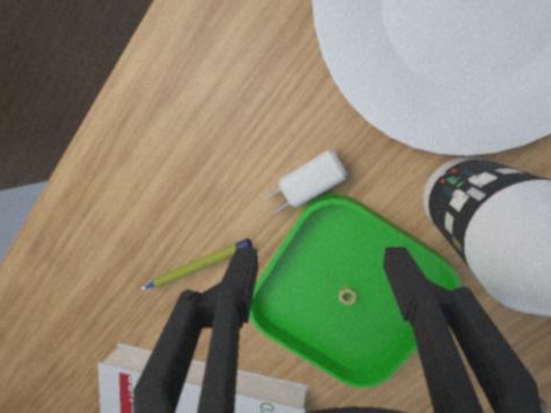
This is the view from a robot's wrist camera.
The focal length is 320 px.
Roughly how far is the nut at pixel column 347, row 298 from the tray at pixel column 317, row 281 in the actual scene in centimeters? Just the number.
=> 2.8
Given the plug at pixel column 311, row 179 and the pen at pixel column 198, row 264, return the one farther from the camera.
=> pen
Relative to the camera, is point column 336, row 80 nearer than the tray at pixel column 317, row 281?
=> yes
How far into the scene is point column 127, row 356, counting from the camera in centimeters? Just the number.
=> 32.0
Which has the larger distance to the camera, point column 237, row 26 or point column 349, row 398?
=> point column 349, row 398
